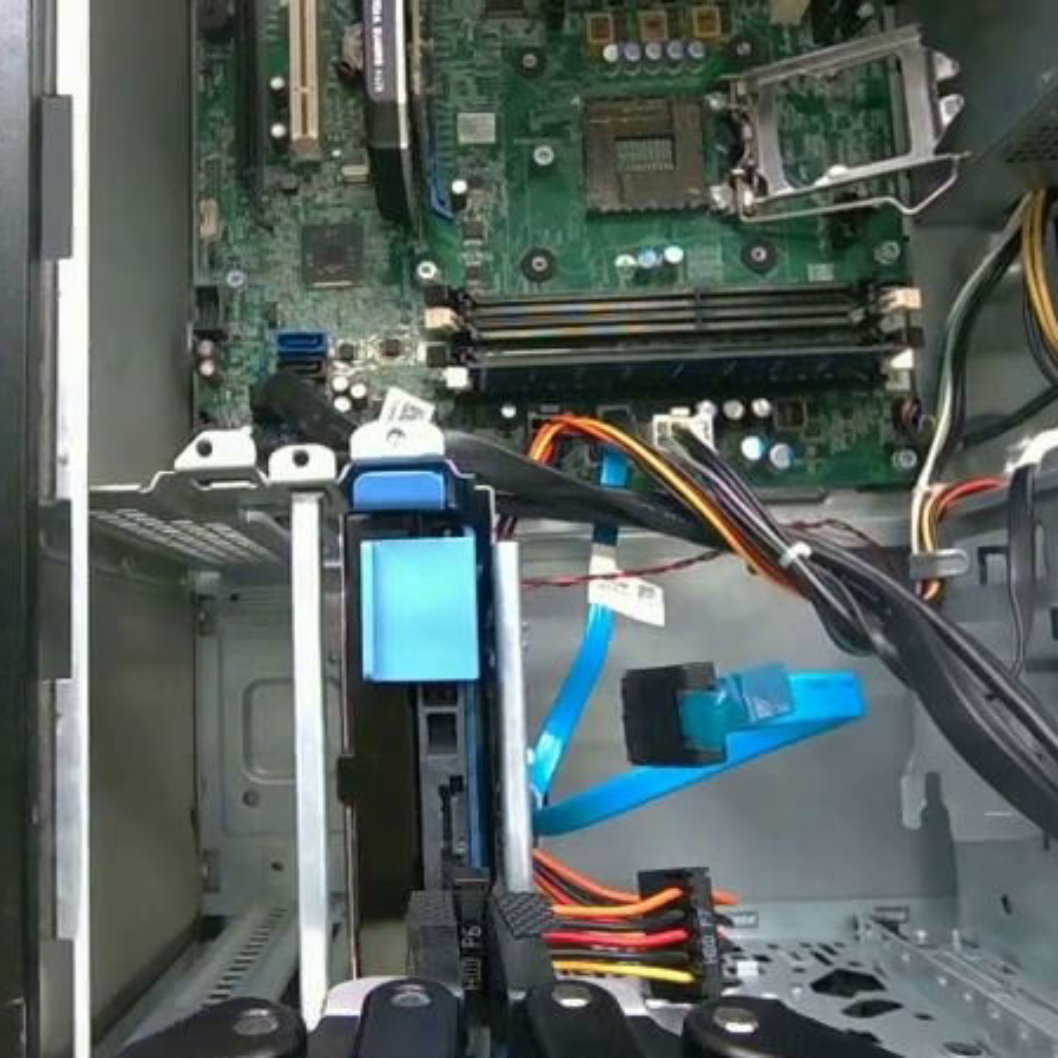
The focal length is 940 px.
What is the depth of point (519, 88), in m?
0.327
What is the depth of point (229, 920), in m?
0.318
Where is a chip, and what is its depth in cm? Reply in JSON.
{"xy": [328, 246], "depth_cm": 32.3}
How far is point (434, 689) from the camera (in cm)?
17.5
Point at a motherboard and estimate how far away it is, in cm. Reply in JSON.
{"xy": [470, 222], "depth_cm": 32.1}
